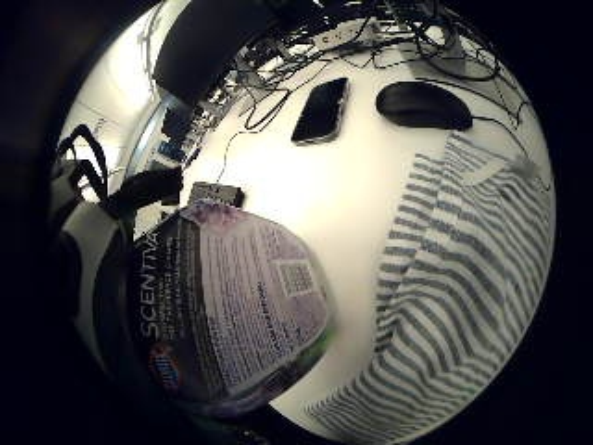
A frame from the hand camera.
viewer distance to the point at (290, 110):
20.4 cm.
line length the point at (286, 106) to the point at (380, 104):
17.7 cm.
depth to the point at (393, 127):
10.4 cm.
viewer distance to the point at (369, 210):
9.9 cm.
measured depth of the point at (249, 199):
18.0 cm.
